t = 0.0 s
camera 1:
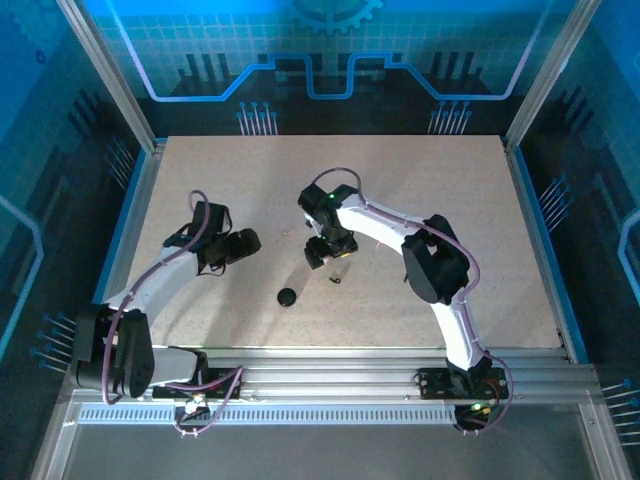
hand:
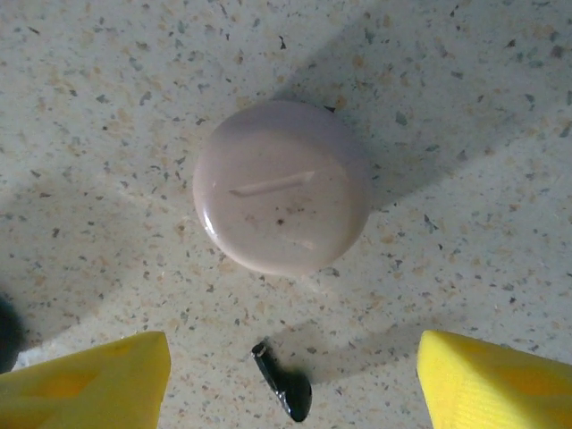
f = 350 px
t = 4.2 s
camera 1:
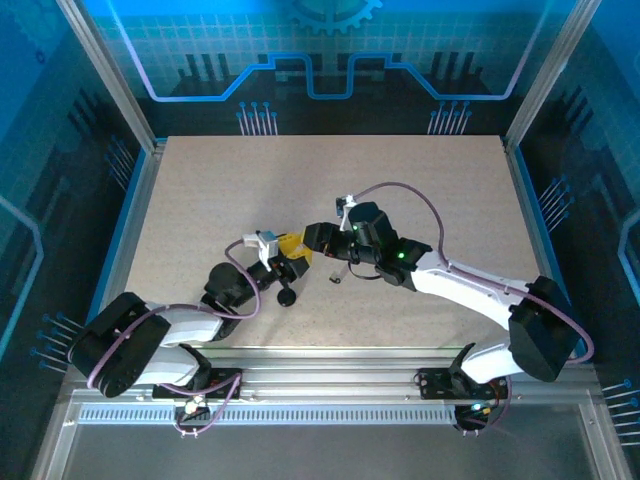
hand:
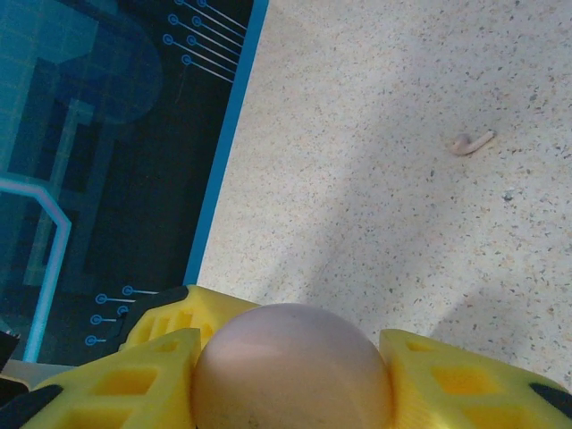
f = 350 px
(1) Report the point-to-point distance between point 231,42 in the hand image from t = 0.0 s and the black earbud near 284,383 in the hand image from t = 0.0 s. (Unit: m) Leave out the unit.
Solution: 0.122
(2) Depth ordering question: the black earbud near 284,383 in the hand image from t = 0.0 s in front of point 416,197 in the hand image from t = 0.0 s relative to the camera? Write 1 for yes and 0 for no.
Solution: 0
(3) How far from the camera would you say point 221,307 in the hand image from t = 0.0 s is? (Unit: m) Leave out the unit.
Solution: 0.131
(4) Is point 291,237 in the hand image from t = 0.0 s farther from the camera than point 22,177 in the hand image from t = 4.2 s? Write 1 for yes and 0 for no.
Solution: 0
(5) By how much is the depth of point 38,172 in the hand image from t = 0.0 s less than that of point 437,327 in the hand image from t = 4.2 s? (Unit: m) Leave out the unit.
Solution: 0.146
